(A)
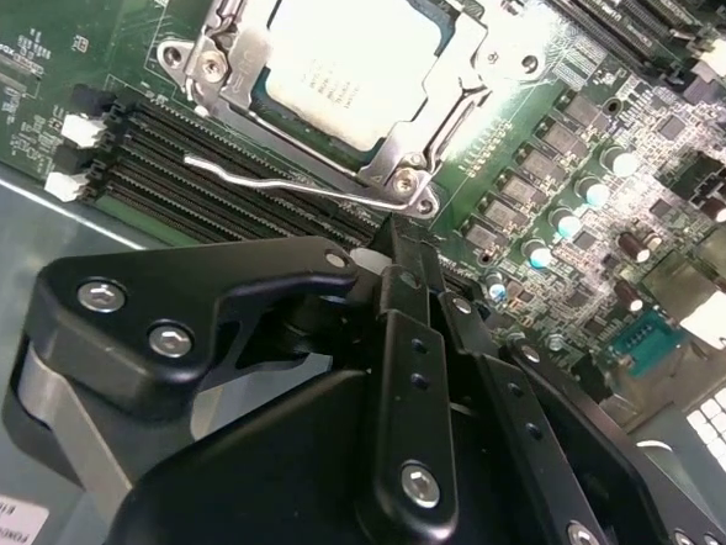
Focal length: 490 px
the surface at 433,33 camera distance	13.8 centimetres
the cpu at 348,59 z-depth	14.1 centimetres
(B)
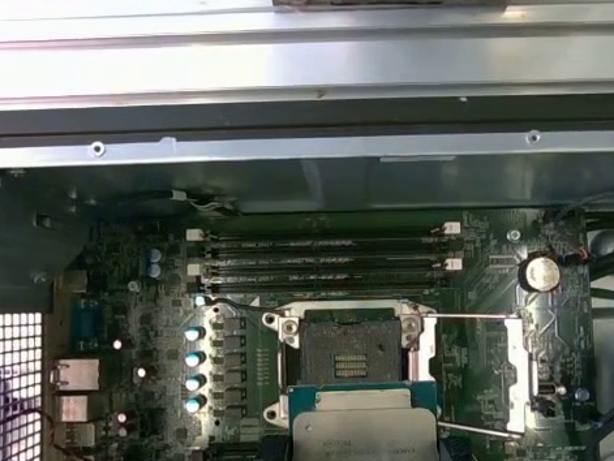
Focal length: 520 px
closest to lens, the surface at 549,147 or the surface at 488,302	the surface at 549,147
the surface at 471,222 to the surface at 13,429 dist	26.4 centimetres
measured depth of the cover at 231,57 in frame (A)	14.3 centimetres
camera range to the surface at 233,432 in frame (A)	6.6 centimetres
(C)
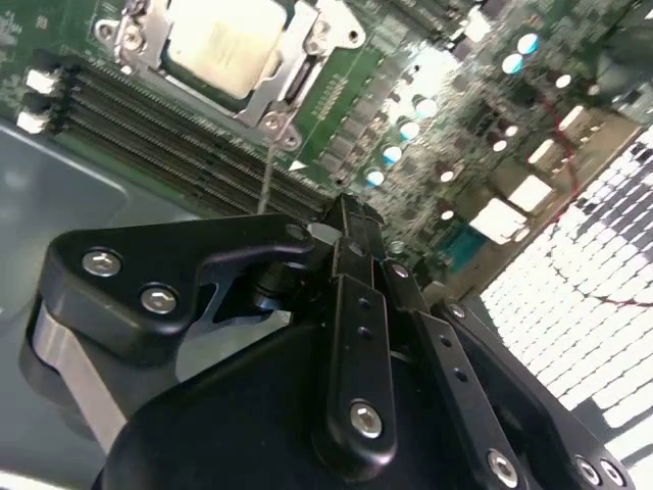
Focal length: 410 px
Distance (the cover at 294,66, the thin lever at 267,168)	5.1 centimetres
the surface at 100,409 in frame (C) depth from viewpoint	6.4 centimetres
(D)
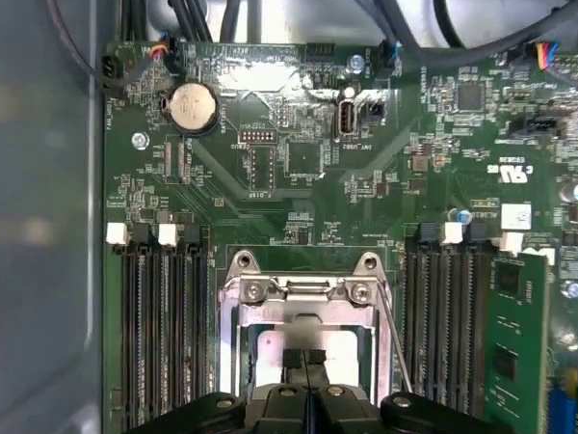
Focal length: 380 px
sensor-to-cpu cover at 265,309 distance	16.2 centimetres
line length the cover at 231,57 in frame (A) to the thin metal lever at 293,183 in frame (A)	4.3 centimetres
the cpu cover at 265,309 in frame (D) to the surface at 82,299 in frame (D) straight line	7.5 centimetres
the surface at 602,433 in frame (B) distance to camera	25.8 centimetres
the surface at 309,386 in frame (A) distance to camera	8.1 centimetres
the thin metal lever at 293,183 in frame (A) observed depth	16.7 centimetres
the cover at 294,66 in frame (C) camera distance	17.8 centimetres
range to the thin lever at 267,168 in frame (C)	20.6 centimetres
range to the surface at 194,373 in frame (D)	16.6 centimetres
